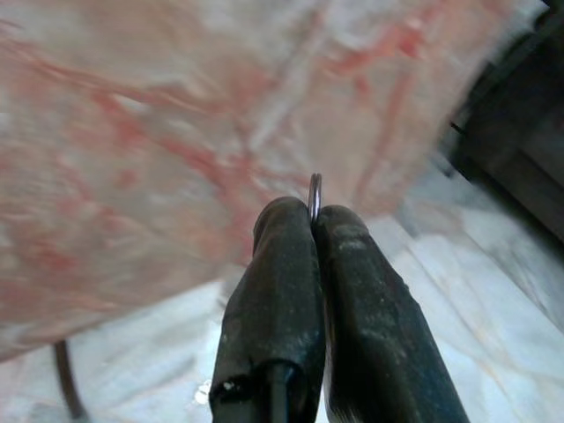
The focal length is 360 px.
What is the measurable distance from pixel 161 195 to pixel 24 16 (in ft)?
0.646

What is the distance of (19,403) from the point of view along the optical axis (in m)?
0.645

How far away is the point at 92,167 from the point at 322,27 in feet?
0.808

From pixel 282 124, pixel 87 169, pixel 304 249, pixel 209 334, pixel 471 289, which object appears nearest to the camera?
pixel 304 249

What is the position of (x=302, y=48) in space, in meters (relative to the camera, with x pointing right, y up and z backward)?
(0.022, 0.151, -0.333)

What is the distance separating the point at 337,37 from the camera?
0.345 metres

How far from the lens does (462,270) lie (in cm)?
103.7

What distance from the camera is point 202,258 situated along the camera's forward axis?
1.681 feet

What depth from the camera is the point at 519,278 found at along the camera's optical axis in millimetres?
1055

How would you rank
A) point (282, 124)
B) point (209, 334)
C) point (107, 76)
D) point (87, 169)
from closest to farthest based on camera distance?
point (107, 76) → point (87, 169) → point (282, 124) → point (209, 334)

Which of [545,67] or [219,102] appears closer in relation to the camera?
[219,102]

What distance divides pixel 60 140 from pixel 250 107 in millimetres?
169

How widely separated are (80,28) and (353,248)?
254 mm

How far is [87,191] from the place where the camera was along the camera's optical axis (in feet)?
1.086

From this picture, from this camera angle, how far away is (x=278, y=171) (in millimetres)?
450

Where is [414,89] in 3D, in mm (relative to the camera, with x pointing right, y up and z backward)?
(181, 160, -473)

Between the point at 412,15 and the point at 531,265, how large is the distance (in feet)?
3.421

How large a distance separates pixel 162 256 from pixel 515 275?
1058 millimetres

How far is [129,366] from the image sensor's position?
0.731m

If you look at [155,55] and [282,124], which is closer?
[155,55]

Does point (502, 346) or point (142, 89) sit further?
point (502, 346)

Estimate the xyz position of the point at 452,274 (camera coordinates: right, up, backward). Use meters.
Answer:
(0.501, -0.191, -1.023)

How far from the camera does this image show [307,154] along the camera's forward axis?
457 mm
